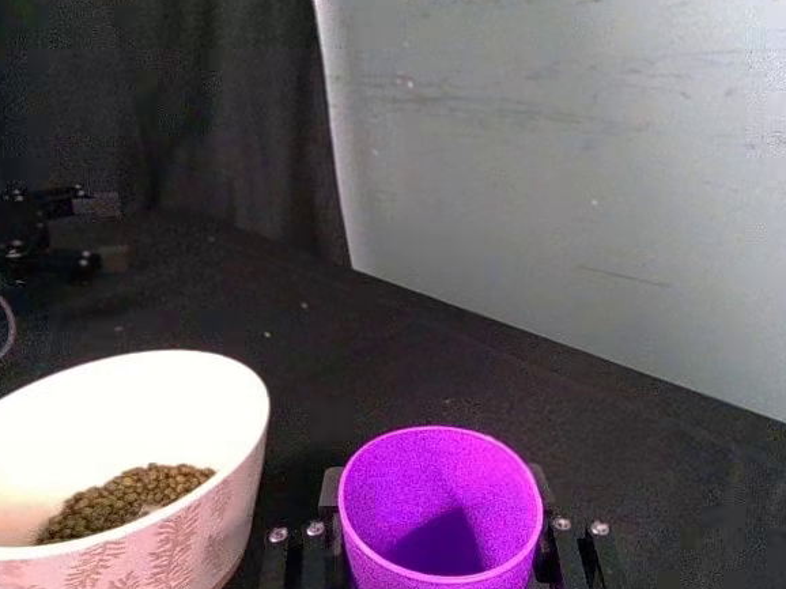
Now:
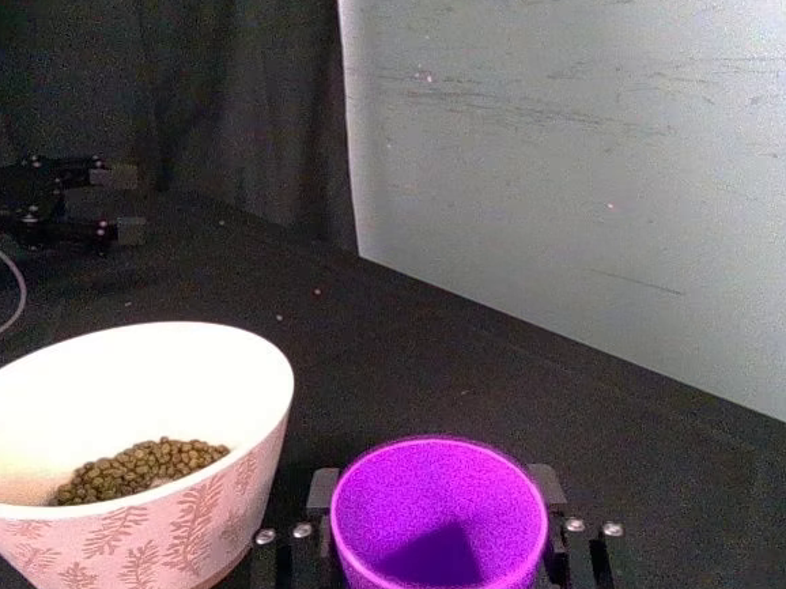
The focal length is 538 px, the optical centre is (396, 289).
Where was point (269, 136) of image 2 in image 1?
[256, 149]
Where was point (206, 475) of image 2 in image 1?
[181, 506]
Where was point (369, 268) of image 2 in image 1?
[356, 278]
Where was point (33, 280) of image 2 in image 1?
[24, 309]
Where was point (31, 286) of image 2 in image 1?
[23, 315]
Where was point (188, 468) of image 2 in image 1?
[175, 493]
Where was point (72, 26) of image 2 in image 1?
[53, 52]
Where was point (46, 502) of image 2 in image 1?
[37, 535]
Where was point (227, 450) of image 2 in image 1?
[212, 474]
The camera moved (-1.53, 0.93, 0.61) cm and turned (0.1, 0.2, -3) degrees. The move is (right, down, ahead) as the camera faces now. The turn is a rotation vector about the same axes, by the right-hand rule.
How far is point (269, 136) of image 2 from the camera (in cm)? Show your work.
In image 1: (256, 149)
Lens distortion: small
Corrected for the turn = (256, 149) rotated by (-0.1, -0.2, 3) degrees = (262, 143)
Disparity in x = 262 − 269 = -7 px, too small to triangulate
Depth by eye ≈ 93.4 cm
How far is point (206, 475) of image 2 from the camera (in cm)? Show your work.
In image 1: (181, 506)
Lens distortion: small
Corrected for the turn = (181, 506) rotated by (-0.1, -0.2, 3) degrees = (168, 496)
Disparity in x = 168 − 206 = -38 px
Pixels from centre = 168 − 396 = -228 px
Depth = (focal length × move right − pixels from centre × move ahead) ÷ disparity = (538 × (-1.53) − (-228) × 0.61) ÷ (-38) = (-823.14 − (-139.08)) ÷ (-38) = -684.06 ÷ (-38) = 18.0 cm
